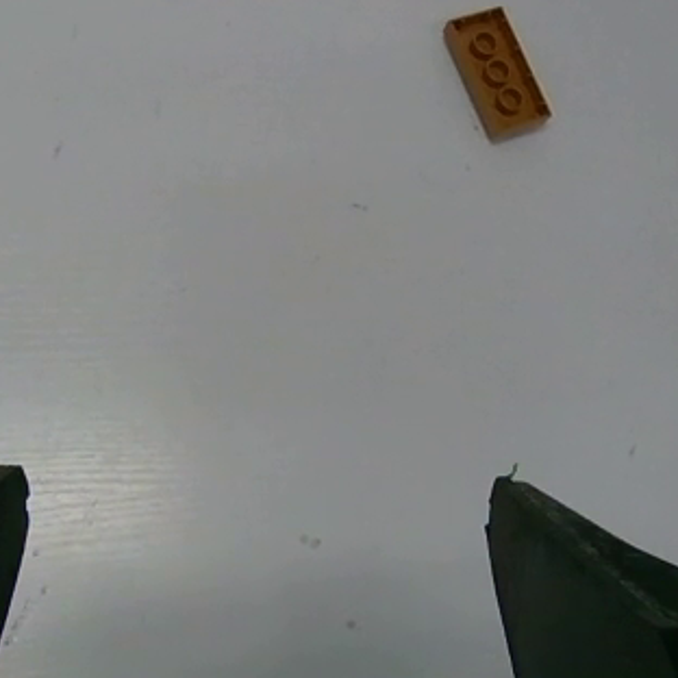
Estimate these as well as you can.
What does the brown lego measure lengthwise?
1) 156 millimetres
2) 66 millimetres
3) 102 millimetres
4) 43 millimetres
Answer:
2)
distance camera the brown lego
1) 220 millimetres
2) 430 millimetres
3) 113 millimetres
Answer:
2)
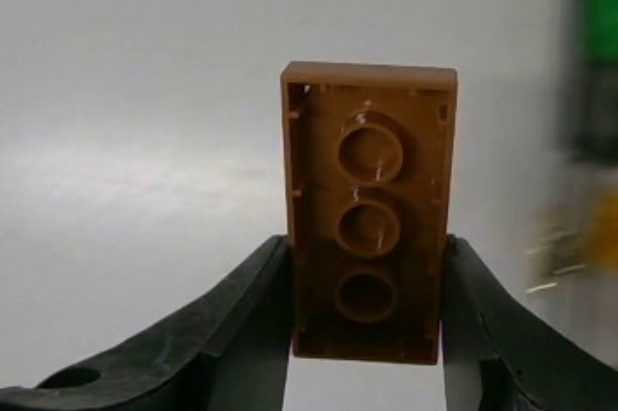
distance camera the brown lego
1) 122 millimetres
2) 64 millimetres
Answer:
1)
